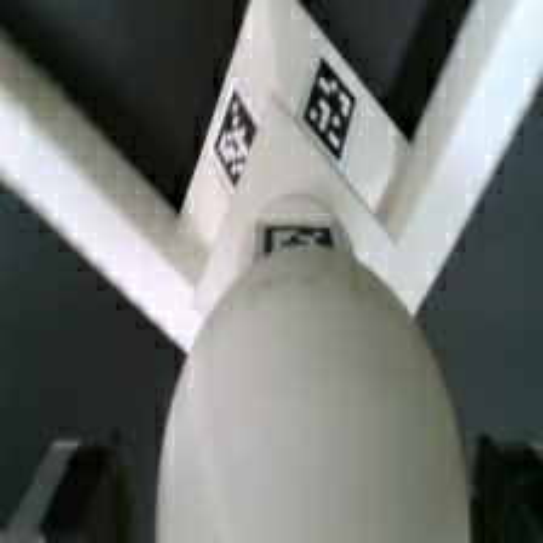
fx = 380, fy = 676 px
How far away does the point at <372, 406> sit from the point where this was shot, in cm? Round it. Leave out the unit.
7
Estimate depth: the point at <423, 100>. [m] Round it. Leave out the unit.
0.19
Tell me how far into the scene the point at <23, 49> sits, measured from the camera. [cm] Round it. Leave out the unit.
18
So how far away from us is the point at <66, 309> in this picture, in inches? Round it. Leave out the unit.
9
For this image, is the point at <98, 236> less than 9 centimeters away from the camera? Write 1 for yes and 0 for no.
0
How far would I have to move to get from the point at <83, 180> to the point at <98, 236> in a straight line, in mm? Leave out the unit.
15
